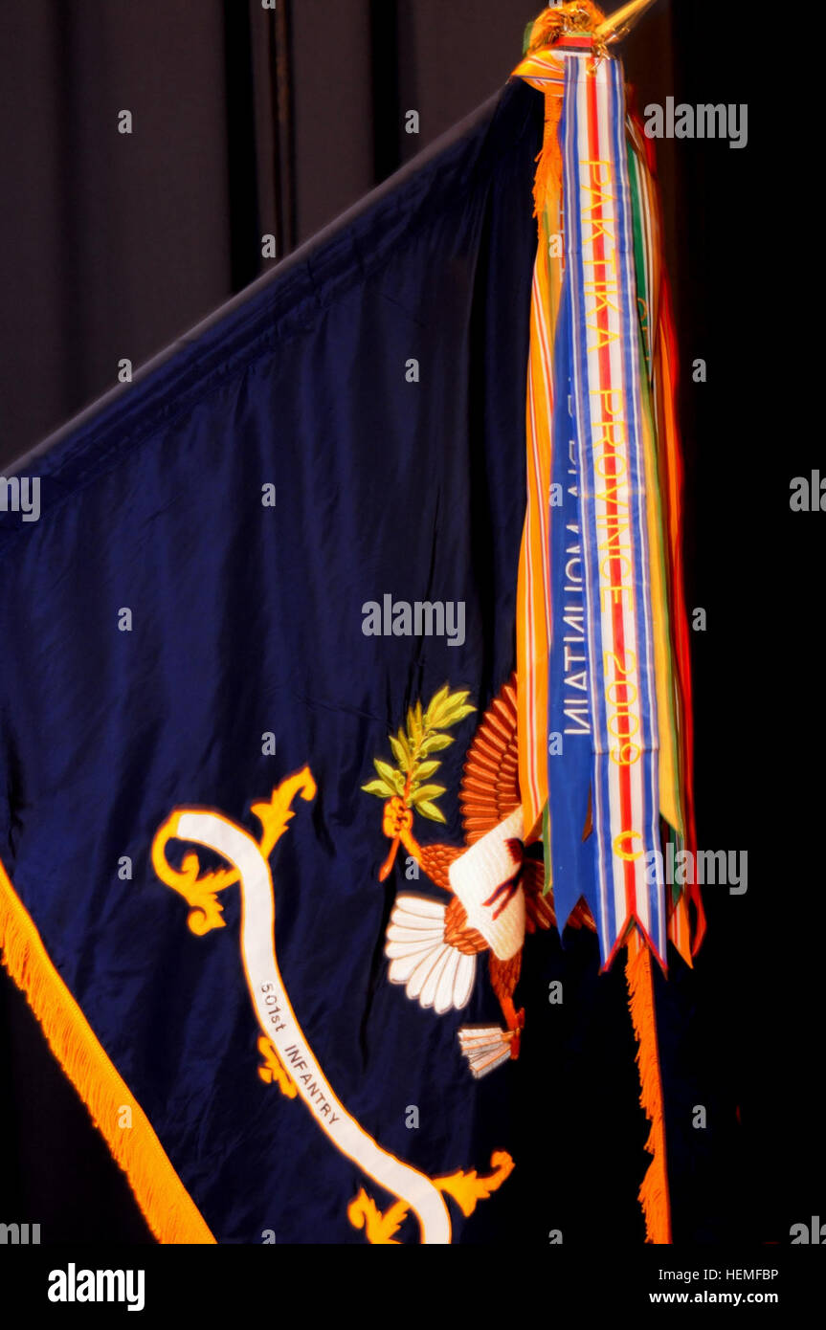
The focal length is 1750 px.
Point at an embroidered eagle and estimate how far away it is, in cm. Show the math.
Location: (467, 870)
Edges: (447, 691), (479, 1074)
Size in the image = √((479 − 447)² + (1074 − 691)²) = 384 px
True size ≈ 38.3 cm
Depth = focal length × true size ÷ size in the image = 1750 × 38.3 ÷ 384 = 174.5 cm
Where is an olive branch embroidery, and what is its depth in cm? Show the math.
Location: (419, 758)
Edges: (382, 879), (449, 686)
Size in the image = √((449 − 382)² + (879 − 686)²) = 204 px
True size ≈ 20.4 cm
Depth = focal length × true size ÷ size in the image = 1750 × 20.4 ÷ 204 = 175.0 cm
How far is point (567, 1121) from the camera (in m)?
1.852
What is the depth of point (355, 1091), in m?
1.713
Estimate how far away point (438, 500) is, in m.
1.756
